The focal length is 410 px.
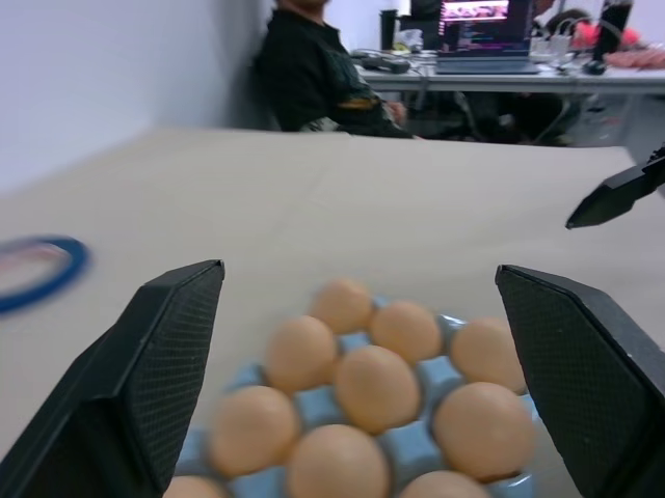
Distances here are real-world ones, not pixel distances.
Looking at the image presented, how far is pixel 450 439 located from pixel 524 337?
11.5cm

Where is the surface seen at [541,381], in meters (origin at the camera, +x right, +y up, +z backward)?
(0.043, -0.027, -0.083)

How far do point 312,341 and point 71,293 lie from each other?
25.2cm

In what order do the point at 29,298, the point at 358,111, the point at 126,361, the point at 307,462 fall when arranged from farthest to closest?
the point at 358,111 > the point at 29,298 > the point at 307,462 > the point at 126,361

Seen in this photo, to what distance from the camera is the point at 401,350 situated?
23.7 centimetres

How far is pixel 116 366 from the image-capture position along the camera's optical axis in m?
0.06

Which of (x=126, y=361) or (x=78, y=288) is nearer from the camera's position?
(x=126, y=361)

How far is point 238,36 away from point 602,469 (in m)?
1.08

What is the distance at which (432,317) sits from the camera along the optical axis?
0.25 metres

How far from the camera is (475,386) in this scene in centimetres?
19.7

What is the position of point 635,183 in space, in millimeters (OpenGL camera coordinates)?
(184, 41, -245)

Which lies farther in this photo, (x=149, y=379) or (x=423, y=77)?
(x=423, y=77)

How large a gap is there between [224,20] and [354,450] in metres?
0.99

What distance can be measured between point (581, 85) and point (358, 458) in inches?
52.43

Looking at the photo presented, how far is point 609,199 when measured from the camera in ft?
0.83

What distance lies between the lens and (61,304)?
0.34m

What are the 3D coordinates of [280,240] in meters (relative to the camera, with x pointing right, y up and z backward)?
(-0.053, 0.011, -0.417)

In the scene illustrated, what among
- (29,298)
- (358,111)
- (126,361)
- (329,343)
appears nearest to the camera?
(126,361)

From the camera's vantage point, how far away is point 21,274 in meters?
0.38

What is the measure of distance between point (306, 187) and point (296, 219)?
88mm

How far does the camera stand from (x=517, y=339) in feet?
0.31

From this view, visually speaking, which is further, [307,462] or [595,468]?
[307,462]

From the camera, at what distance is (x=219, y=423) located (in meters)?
0.20
